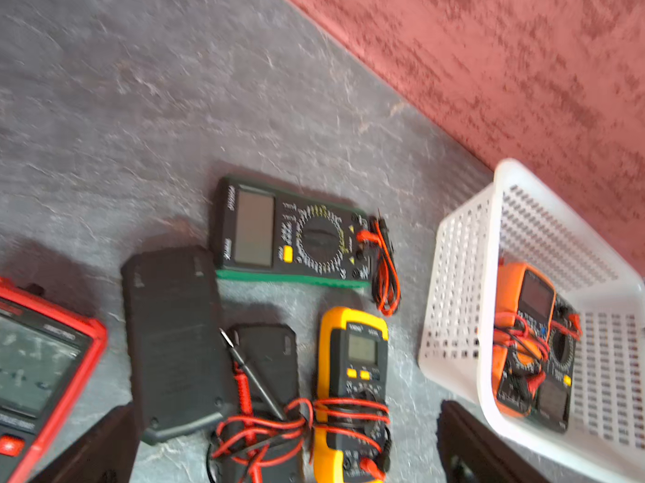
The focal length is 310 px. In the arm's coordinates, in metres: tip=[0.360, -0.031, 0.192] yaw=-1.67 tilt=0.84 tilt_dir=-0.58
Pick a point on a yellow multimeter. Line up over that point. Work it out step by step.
Yellow multimeter: pixel (351, 431)
Where the gripper would land: (197, 370)
Offset right in the picture ≈ 0.129 m
Offset up in the picture ≈ -0.052 m
Picture right, in the arm's axes = (cos(yaw), sin(yaw)) = (cos(-1.67), sin(-1.67)) = (-0.099, -0.995)
Picture up, in the arm's axes = (-sin(yaw), cos(yaw)) = (0.995, -0.099)
Move = offset right × picture right + offset up × picture up = 0.129 × (-0.099, -0.995) + (-0.052) × (0.995, -0.099) = (-0.065, -0.123) m
Target = tip + move = (0.360, -0.031) + (-0.065, -0.123) = (0.295, -0.154) m
Distance to move = √((-0.065)² + (-0.123)²) = 0.139 m
Lined up before the move (within 0.02 m)? 0.139 ≥ 0.02, so no
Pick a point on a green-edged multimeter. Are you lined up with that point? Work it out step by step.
Green-edged multimeter: pixel (281, 236)
Where the gripper would land: (197, 370)
Offset right in the picture ≈ 0.073 m
Offset up in the picture ≈ 0.101 m
Picture right, in the arm's axes = (cos(yaw), sin(yaw)) = (cos(-1.67), sin(-1.67)) = (-0.099, -0.995)
Picture up, in the arm's axes = (-sin(yaw), cos(yaw)) = (0.995, -0.099)
Move = offset right × picture right + offset up × picture up = 0.073 × (-0.099, -0.995) + 0.101 × (0.995, -0.099) = (0.093, -0.083) m
Target = tip + move = (0.360, -0.031) + (0.093, -0.083) = (0.453, -0.114) m
Distance to move = √(0.093² + (-0.083)²) = 0.125 m
Lined up (within 0.02 m)? 0.125 ≥ 0.02, so no
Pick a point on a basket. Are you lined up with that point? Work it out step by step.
Basket: pixel (516, 221)
Where the gripper would land: (197, 370)
Offset right in the picture ≈ 0.386 m
Offset up in the picture ≈ 0.149 m
Picture right, in the arm's axes = (cos(yaw), sin(yaw)) = (cos(-1.67), sin(-1.67)) = (-0.099, -0.995)
Picture up, in the arm's axes = (-sin(yaw), cos(yaw)) = (0.995, -0.099)
Move = offset right × picture right + offset up × picture up = 0.386 × (-0.099, -0.995) + 0.149 × (0.995, -0.099) = (0.110, -0.399) m
Target = tip + move = (0.360, -0.031) + (0.110, -0.399) = (0.470, -0.430) m
Distance to move = √(0.110² + (-0.399)²) = 0.414 m
Lined up (within 0.02 m)? 0.414 ≥ 0.02, so no
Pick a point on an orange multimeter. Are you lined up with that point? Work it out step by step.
Orange multimeter: pixel (525, 290)
Where the gripper would land: (197, 370)
Offset right in the picture ≈ 0.407 m
Offset up in the picture ≈ 0.070 m
Picture right, in the arm's axes = (cos(yaw), sin(yaw)) = (cos(-1.67), sin(-1.67)) = (-0.099, -0.995)
Picture up, in the arm's axes = (-sin(yaw), cos(yaw)) = (0.995, -0.099)
Move = offset right × picture right + offset up × picture up = 0.407 × (-0.099, -0.995) + 0.070 × (0.995, -0.099) = (0.029, -0.412) m
Target = tip + move = (0.360, -0.031) + (0.029, -0.412) = (0.389, -0.443) m
Distance to move = √(0.029² + (-0.412)²) = 0.413 m
Lined up (within 0.02 m)? 0.413 ≥ 0.02, so no
